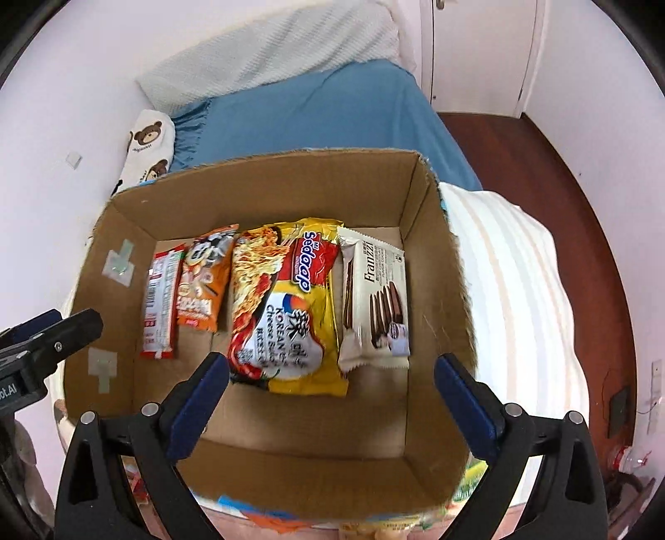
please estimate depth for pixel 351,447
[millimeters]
198
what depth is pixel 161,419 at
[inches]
2.2
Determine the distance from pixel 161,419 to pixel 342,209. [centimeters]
22.4
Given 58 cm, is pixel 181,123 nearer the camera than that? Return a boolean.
false
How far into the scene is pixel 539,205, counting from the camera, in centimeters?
107.3
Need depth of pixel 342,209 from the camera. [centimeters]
24.0
